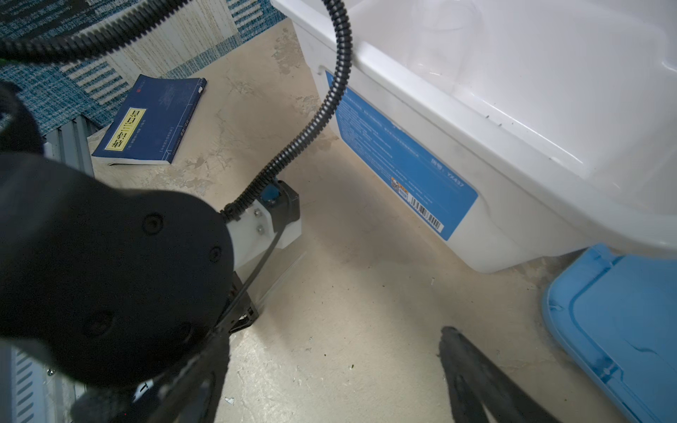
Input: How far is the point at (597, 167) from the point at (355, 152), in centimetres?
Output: 26.7 centimetres
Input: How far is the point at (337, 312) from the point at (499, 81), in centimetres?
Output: 33.2 centimetres
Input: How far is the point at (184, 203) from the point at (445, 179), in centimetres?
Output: 16.3 centimetres
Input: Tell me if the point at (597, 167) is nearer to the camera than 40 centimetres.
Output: Yes
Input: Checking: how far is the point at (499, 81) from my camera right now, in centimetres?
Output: 30.4 centimetres
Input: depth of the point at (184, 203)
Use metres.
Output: 0.081 metres
